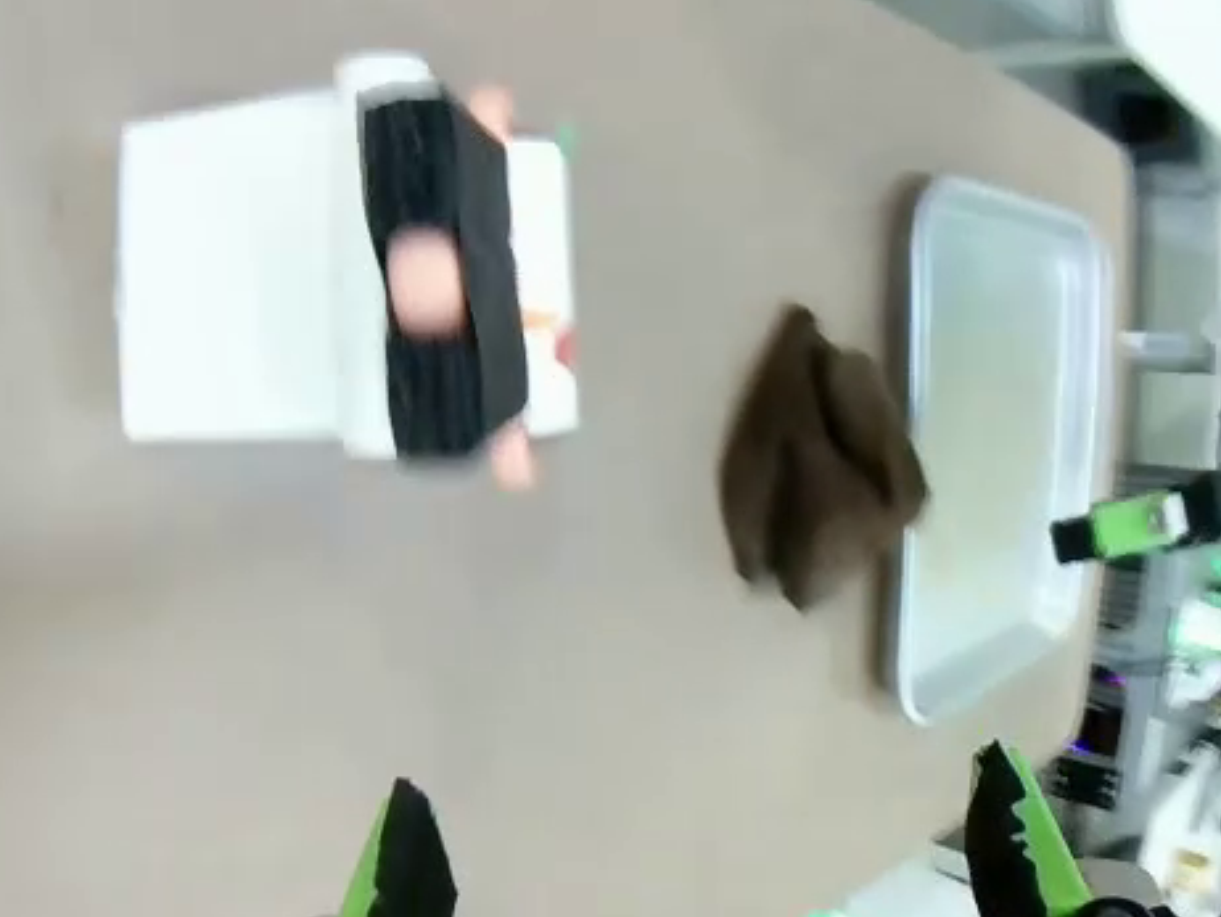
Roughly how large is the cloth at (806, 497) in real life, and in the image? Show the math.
Actual size: about 12.5 cm
Edges: (766, 575), (876, 364)
Apparent size = sqrt((876 - 766)^2 + (575 - 364)^2) = 238 px
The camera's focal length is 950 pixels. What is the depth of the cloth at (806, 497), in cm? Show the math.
Distance from the camera = focal length * actual size / apparent size = 950 * 12.5 / 238 = 49.9 cm
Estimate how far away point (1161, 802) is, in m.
1.86
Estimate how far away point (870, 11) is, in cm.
50.1
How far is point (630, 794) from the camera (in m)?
0.47
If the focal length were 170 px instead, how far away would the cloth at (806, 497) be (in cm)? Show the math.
Distance from the camera = focal length * actual size / apparent size = 170 * 12.5 / 238 = 8.9 cm
